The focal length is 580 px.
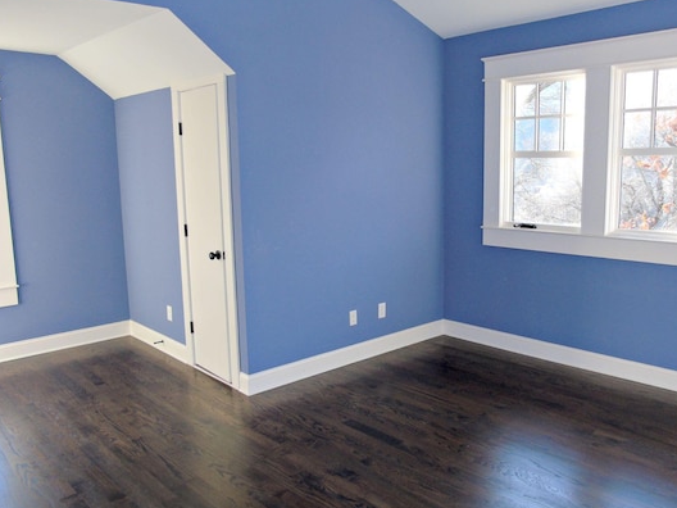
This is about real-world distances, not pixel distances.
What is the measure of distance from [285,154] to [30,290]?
8.32 feet

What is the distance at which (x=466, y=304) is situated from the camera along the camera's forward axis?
4931 millimetres

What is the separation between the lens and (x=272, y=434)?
3.30 metres

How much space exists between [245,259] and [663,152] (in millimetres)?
2814

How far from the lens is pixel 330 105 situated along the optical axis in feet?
13.4

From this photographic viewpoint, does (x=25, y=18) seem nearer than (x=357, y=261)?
Yes

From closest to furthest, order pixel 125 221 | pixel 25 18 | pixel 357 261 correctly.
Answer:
pixel 25 18, pixel 357 261, pixel 125 221

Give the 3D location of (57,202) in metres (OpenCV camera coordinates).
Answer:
(-2.33, -0.43, 4.88)

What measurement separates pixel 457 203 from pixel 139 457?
3.13 meters

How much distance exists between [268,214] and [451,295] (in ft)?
6.54

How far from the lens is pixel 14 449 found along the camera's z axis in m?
3.24

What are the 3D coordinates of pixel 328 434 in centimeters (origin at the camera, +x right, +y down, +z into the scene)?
(-5, 102, 328)

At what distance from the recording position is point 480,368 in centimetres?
424

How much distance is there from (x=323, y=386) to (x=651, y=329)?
7.38 feet

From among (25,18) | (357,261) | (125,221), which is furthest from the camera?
(125,221)

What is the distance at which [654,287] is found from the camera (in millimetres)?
3738

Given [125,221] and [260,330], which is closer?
[260,330]

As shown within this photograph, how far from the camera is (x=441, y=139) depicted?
490 centimetres

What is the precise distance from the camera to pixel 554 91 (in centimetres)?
421

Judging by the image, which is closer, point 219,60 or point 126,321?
point 219,60

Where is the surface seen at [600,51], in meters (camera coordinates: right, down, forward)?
(1.77, -1.36, 3.79)

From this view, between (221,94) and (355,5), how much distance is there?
4.12ft

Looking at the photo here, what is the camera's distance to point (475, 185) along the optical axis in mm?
4739
